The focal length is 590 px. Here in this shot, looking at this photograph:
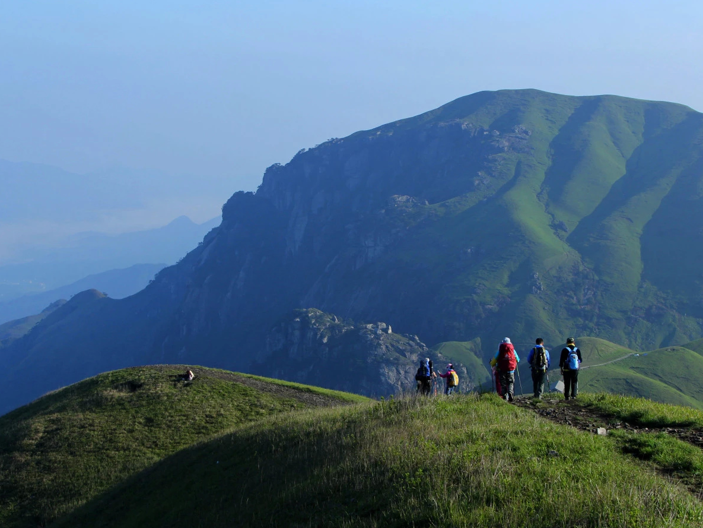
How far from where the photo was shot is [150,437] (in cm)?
3893

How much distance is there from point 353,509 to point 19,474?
102 feet

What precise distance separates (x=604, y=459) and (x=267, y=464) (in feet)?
38.8

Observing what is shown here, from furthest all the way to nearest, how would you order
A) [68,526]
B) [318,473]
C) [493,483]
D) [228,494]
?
[68,526] > [228,494] > [318,473] > [493,483]

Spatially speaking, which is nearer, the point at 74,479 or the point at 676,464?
the point at 676,464

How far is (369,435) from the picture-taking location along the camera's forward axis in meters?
17.9

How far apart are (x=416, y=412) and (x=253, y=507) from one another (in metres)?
5.88

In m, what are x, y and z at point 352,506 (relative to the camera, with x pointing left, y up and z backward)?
(-0.03, -5.46, -13.42)

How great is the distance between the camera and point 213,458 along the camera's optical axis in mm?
26789

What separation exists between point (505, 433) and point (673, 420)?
6091mm

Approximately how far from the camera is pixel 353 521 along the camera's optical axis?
12.6 m

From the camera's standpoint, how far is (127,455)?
36.9 m

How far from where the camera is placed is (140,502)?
1042 inches

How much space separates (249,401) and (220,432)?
7026mm

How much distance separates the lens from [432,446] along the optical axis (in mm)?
14987

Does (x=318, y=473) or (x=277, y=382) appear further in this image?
(x=277, y=382)

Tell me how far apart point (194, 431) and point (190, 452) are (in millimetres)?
9478

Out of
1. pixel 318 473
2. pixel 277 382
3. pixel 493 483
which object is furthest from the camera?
pixel 277 382

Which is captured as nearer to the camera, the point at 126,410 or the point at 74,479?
the point at 74,479

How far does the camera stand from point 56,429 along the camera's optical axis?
4097 centimetres

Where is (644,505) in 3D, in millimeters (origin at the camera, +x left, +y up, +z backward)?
(-5118, -4232, -10393)

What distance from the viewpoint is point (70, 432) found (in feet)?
132

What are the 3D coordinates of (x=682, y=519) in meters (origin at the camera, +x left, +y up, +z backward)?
(-5.56, -4.30, -9.99)
